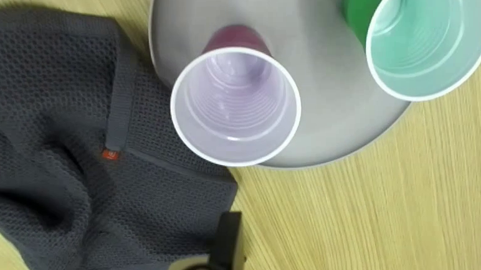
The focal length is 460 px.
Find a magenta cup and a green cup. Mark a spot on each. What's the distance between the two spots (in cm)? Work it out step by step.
Magenta cup: pixel (235, 106), depth ≈ 42.5 cm
Green cup: pixel (428, 34), depth ≈ 37.1 cm
Gap across the image ≈ 16.9 cm
Depth gap = 42.5 - 37.1 = 5.4 cm
Distance = sqrt(gap across the image^2 + depth gap^2) = sqrt(16.9^2 + 5.4^2) = 17.7 cm
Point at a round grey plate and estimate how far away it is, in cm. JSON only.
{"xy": [313, 106], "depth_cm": 45.7}
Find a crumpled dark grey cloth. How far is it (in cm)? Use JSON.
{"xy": [46, 100], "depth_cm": 38.3}
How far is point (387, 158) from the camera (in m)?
0.50
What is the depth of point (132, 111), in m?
0.41
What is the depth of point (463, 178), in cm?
52.7
